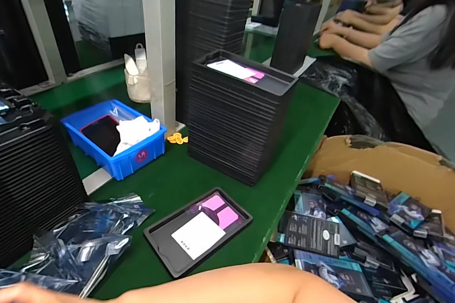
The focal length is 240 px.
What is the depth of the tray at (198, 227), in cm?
39.2
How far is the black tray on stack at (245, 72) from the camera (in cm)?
40.7
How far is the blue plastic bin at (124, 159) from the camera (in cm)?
52.4
